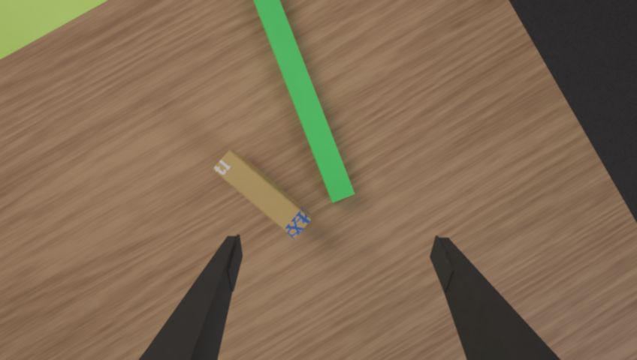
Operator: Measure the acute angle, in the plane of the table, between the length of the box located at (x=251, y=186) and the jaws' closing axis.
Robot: About 40 deg.
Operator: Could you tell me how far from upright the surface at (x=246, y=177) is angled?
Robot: About 90 deg.
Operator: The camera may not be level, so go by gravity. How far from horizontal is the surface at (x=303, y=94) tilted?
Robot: About 0 deg.
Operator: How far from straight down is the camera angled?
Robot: About 2 deg.
